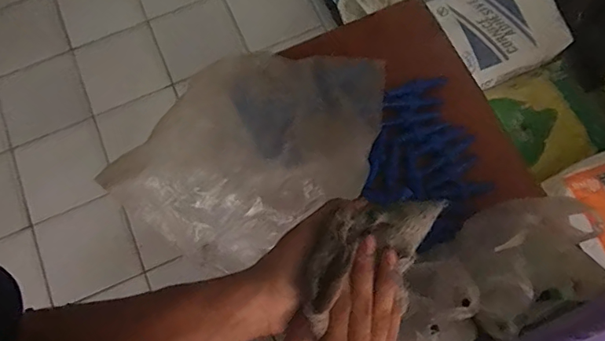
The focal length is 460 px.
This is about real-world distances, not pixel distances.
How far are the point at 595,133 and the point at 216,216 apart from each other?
126.6 cm

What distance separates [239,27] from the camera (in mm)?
1906

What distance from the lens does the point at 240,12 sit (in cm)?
188.1

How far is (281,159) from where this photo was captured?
638mm

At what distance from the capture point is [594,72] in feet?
4.56

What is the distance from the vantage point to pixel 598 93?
139.8cm

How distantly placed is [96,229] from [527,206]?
52.16 inches

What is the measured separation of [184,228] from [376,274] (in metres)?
0.32

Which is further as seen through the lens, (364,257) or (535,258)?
(535,258)

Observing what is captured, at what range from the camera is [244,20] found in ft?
6.24

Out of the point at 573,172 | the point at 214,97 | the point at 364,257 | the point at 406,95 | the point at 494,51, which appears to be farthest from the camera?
the point at 494,51

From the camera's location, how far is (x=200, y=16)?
186.1 centimetres

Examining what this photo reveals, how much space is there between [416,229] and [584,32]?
4.312 ft

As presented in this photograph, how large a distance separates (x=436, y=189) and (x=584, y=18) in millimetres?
967

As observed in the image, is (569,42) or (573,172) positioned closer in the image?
(573,172)

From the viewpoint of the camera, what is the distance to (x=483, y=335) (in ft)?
2.01

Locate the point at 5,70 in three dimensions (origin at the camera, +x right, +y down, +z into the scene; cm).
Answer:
(-111.0, -37.4, 172.7)

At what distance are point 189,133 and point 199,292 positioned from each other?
0.29 m

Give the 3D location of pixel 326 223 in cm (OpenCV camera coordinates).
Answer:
(1.7, 3.8, 33.0)

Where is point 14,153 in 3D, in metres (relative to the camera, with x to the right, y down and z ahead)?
(-1.027, -0.060, 1.650)

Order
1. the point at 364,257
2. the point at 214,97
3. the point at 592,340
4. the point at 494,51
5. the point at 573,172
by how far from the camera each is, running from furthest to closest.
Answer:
the point at 494,51 > the point at 573,172 > the point at 214,97 > the point at 592,340 > the point at 364,257

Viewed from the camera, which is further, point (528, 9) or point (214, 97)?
point (528, 9)

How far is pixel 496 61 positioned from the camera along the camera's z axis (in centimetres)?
127.8
